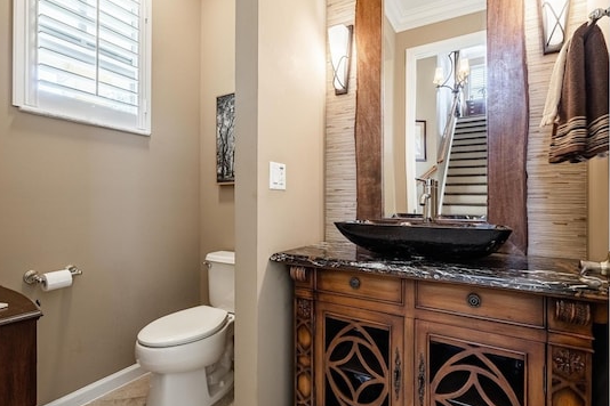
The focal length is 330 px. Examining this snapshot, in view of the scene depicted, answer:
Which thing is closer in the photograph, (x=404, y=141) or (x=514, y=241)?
(x=514, y=241)

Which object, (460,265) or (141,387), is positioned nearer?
(460,265)

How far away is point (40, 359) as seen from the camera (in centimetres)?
163

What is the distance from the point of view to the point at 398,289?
1.21 meters

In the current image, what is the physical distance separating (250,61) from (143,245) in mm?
1425

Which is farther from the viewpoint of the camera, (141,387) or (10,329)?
(141,387)

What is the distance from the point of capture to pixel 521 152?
54.7 inches

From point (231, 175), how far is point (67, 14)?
1.23 metres

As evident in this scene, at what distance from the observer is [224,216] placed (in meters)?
2.36

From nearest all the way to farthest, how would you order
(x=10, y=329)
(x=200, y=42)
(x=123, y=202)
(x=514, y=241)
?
1. (x=10, y=329)
2. (x=514, y=241)
3. (x=123, y=202)
4. (x=200, y=42)

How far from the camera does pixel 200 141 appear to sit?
248cm

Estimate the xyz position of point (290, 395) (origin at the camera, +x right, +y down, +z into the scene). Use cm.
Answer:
(-7, 92, 156)

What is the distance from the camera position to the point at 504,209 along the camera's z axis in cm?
142

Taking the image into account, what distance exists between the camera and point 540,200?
1.37 m

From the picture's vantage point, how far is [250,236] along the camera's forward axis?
4.47 ft

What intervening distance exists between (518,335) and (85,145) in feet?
7.14

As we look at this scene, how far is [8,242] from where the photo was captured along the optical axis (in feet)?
5.04

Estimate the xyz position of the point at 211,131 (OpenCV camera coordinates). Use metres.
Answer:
(-0.69, -0.53, 2.43)

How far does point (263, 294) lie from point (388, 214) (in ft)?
2.47

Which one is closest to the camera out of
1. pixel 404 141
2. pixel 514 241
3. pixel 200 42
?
pixel 514 241

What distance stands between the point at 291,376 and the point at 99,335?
1.18 meters

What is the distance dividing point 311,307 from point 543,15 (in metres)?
1.52

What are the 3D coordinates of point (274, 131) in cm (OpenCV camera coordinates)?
(-13, -31, 144)
